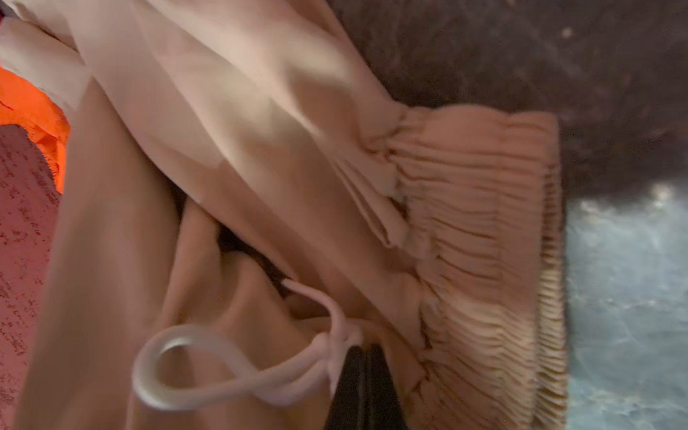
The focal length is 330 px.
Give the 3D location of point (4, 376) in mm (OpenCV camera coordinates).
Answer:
(-596, 260, 646)

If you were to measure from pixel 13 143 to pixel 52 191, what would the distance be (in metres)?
0.113

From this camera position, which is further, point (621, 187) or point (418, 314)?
point (418, 314)

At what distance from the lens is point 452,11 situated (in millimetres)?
80

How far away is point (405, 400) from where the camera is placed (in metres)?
0.122

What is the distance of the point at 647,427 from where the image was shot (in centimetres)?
11.0

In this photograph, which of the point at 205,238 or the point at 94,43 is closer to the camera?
the point at 205,238

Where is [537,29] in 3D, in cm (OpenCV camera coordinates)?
(4.5, -4.0, 7.0)

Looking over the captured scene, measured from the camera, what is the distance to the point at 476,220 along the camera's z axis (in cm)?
8.1

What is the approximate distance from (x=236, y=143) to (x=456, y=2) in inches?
3.26

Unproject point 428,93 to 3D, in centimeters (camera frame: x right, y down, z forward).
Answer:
(2.6, -3.5, 9.7)

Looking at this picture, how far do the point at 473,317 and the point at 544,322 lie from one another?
0.066ft

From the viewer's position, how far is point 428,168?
0.080m

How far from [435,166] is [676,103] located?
5.0 cm

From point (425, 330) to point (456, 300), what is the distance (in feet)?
0.082

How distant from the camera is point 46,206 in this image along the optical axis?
0.707 meters

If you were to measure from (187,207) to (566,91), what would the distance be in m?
0.169

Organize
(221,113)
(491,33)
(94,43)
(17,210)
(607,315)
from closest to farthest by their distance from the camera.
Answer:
(491,33) < (607,315) < (221,113) < (94,43) < (17,210)

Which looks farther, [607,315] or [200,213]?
[200,213]

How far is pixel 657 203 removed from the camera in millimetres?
74

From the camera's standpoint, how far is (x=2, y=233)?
2.190 ft

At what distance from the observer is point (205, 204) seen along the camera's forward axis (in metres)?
0.163

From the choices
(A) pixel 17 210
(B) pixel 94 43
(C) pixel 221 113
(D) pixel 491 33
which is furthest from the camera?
(A) pixel 17 210
